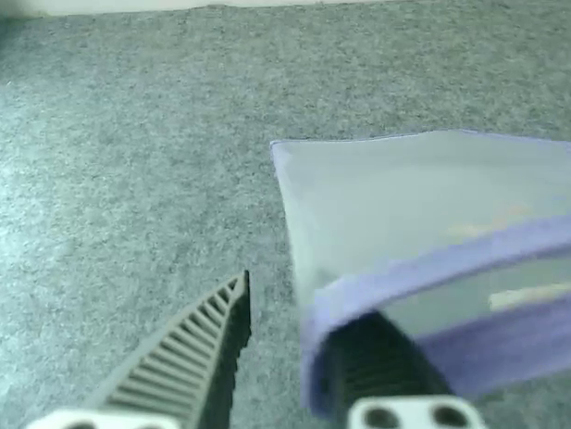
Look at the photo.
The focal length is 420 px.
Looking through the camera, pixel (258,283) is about 24.9 centimeters away.
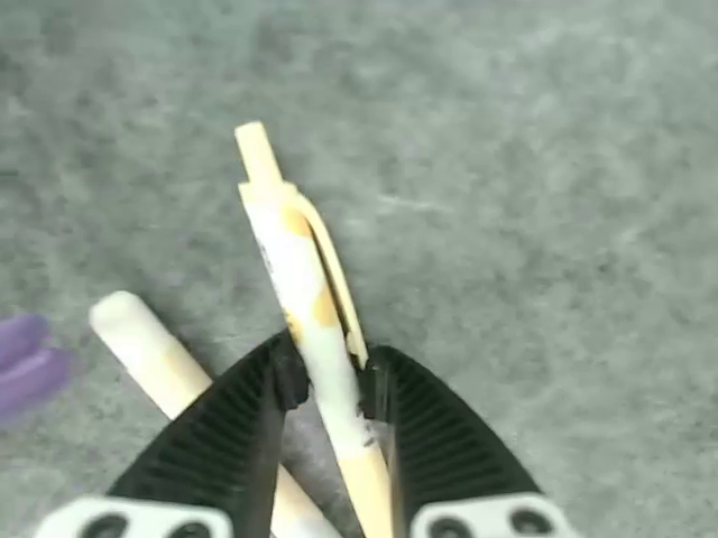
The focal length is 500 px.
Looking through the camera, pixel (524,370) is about 13.6 centimeters away.
